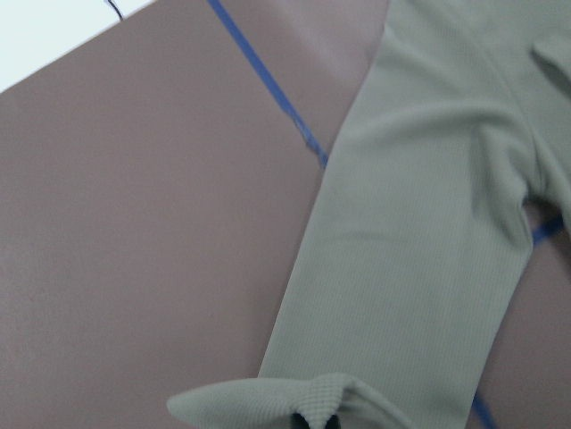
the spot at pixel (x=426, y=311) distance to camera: 11.8 in.
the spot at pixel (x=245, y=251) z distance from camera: 13.3 in.
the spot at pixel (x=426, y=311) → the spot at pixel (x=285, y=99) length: 8.4 in.
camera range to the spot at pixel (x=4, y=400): 13.1 in.
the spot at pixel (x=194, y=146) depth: 14.7 in.
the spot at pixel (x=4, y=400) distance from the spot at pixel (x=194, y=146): 10.2 in.
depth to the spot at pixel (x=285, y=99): 14.7 in.
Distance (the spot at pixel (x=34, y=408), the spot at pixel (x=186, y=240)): 6.9 in.
